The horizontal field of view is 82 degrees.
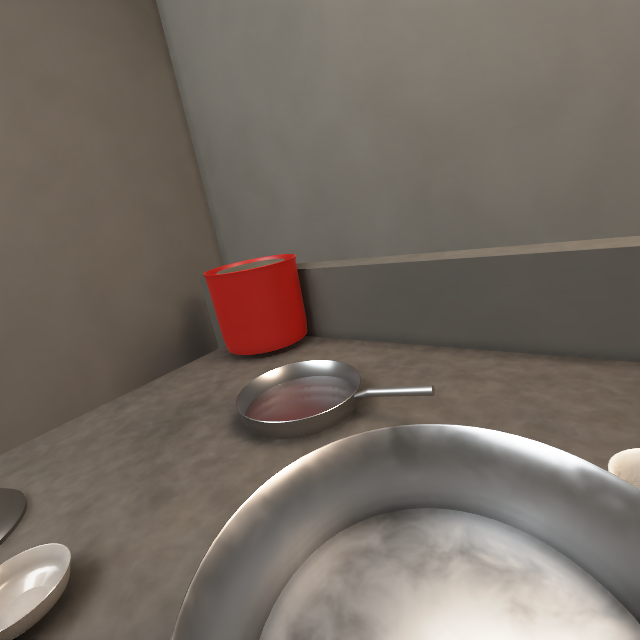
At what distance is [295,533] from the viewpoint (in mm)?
504

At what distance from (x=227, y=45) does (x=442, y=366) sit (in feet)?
5.534

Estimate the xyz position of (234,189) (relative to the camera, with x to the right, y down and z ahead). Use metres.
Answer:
(-0.448, -0.684, 1.935)

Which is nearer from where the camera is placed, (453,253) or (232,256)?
(453,253)

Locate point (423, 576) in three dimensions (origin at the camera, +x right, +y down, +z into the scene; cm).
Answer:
(13.0, 32.1, 46.3)

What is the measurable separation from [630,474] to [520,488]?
0.148 m

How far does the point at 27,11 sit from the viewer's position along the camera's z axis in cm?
143.4

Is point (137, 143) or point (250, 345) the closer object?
point (250, 345)

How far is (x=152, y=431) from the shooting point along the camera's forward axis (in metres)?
0.957

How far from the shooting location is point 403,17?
47.74 inches

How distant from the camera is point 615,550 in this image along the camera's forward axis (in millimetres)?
397

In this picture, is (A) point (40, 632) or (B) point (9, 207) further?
(B) point (9, 207)

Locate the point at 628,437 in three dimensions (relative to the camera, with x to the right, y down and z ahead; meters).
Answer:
(0.529, 0.201, 0.633)

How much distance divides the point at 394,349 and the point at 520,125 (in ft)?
2.565

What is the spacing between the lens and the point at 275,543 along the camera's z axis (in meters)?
0.479

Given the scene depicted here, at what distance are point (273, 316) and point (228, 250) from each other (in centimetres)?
99.6

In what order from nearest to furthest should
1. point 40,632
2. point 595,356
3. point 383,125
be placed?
point 40,632
point 595,356
point 383,125

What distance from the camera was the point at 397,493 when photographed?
22.13 inches

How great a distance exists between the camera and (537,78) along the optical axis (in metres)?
1.063

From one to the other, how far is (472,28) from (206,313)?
1.714 meters

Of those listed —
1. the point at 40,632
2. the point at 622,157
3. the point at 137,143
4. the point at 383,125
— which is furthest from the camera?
the point at 137,143

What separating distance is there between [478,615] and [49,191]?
189.2 cm

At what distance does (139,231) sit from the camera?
5.907 feet
